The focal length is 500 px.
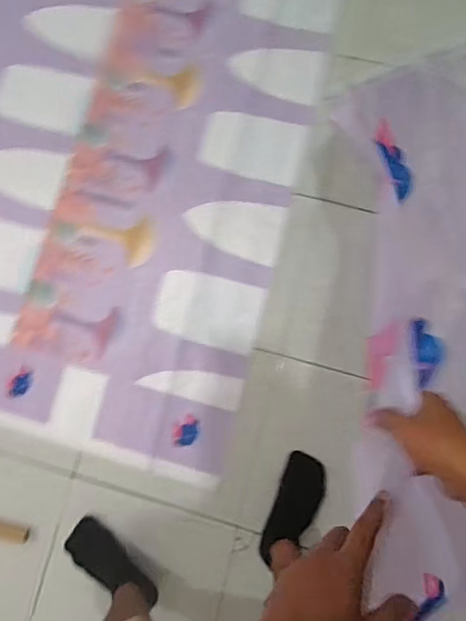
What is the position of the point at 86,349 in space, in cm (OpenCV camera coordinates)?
(-36.0, 9.3, 120.5)

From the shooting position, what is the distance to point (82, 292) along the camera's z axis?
1.206m

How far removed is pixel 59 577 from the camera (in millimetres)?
1158

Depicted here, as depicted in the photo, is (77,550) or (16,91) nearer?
(77,550)

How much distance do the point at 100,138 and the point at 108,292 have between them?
39.7cm

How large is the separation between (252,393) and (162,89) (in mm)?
802

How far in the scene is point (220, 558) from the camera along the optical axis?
3.969 feet

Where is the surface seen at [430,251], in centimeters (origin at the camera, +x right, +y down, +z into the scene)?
(28.3, -8.8, 73.8)

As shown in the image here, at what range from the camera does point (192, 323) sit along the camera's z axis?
1224mm

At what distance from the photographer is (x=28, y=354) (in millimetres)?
1208

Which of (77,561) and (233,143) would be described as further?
(233,143)

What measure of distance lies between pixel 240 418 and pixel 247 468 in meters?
0.115

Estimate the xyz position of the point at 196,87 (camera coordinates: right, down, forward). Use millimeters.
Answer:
(-96, -583, 1244)

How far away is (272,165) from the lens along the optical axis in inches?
48.28

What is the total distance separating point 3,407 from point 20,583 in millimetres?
398

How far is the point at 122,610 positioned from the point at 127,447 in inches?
13.24

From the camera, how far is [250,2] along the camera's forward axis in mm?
1285

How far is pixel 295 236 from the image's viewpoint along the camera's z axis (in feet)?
4.044

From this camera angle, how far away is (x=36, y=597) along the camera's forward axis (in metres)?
1.172

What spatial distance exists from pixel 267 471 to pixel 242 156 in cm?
76.4

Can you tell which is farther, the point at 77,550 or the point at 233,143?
the point at 233,143
